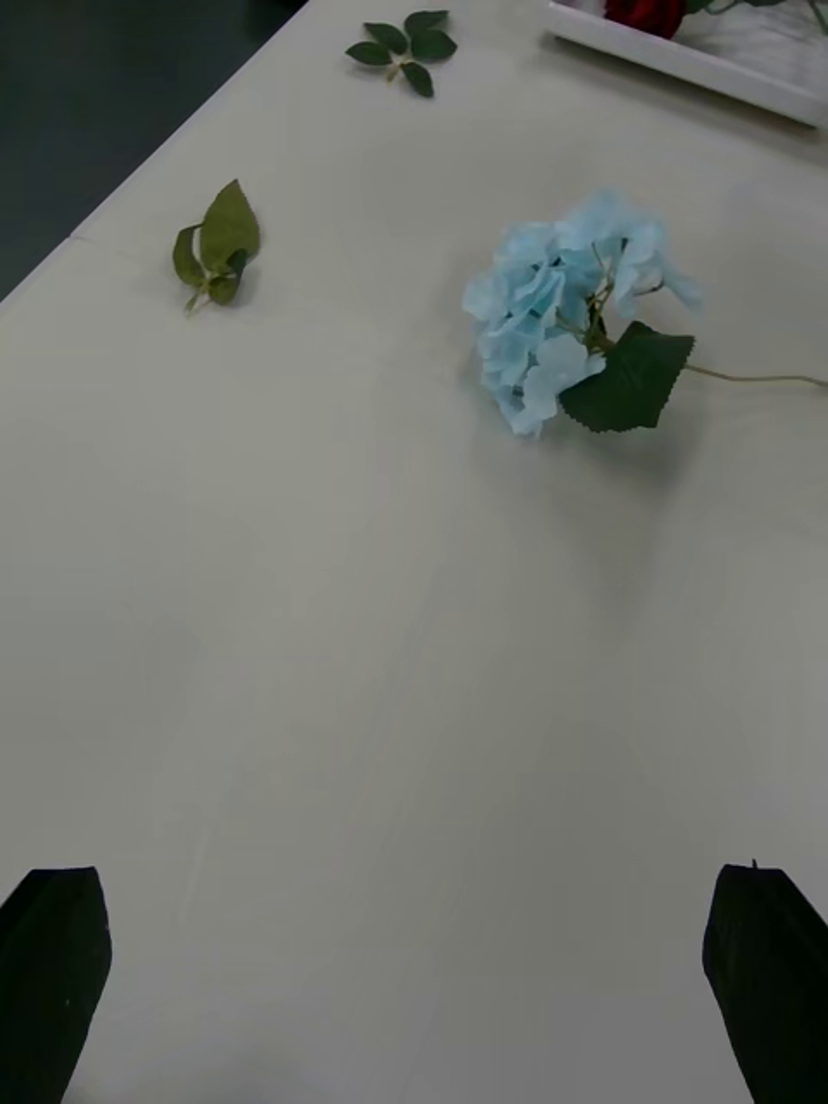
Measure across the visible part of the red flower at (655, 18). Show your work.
Real size ≈ 7.7 cm
Edges: (608, 18), (682, 18)
Apparent size = 682 - 608 = 74 px
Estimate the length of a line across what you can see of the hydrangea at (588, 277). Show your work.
Real size ≈ 14.0 cm
Edges: (484, 363), (656, 222)
Apparent size = √((656 - 484)² + (363 - 222)²) = 222 px
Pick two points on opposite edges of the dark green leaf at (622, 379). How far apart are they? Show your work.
Real size ≈ 7.1 cm
Edges: (598, 431), (648, 327)
Apparent size = √((648 - 598)² + (431 - 327)²) = 115 px
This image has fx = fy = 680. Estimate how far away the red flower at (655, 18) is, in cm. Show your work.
Depth = focal length · real size / apparent size = 680 · 7.7 / 74 = 70.8 cm
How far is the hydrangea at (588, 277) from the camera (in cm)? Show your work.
Depth = focal length · real size / apparent size = 680 · 14.0 / 222 = 42.9 cm
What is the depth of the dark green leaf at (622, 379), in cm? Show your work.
Depth = focal length · real size / apparent size = 680 · 7.1 / 115 = 42.0 cm
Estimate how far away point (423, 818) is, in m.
0.35
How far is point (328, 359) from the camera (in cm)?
47.9
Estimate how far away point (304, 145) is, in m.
0.58
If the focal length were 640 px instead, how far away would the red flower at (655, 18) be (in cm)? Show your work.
Depth = focal length · real size / apparent size = 640 · 7.7 / 74 = 66.6 cm
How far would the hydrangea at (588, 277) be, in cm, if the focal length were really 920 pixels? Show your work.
Depth = focal length · real size / apparent size = 920 · 14.0 / 222 = 58.0 cm
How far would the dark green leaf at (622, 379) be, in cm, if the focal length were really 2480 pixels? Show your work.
Depth = focal length · real size / apparent size = 2480 · 7.1 / 115 = 153.1 cm
